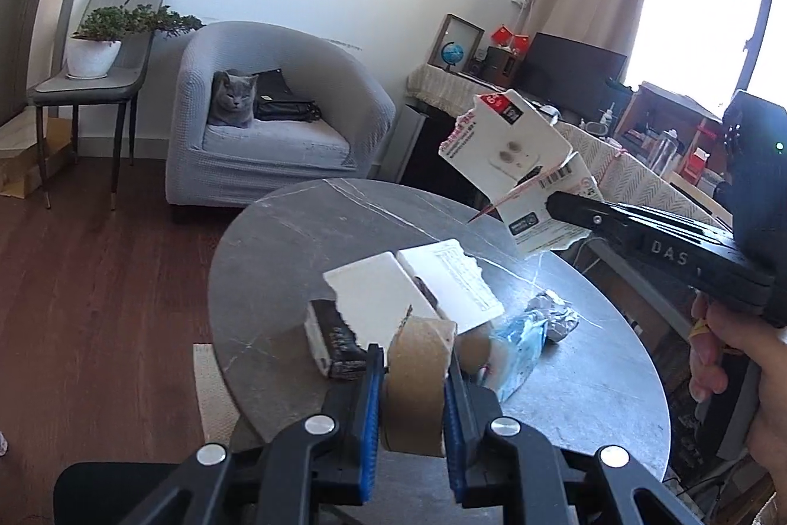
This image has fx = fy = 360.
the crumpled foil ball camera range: 31.3 centimeters
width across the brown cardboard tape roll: 1.8 centimeters
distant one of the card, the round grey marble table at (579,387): The round grey marble table
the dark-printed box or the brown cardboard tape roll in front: The brown cardboard tape roll
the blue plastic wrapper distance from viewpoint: 21.1 centimeters
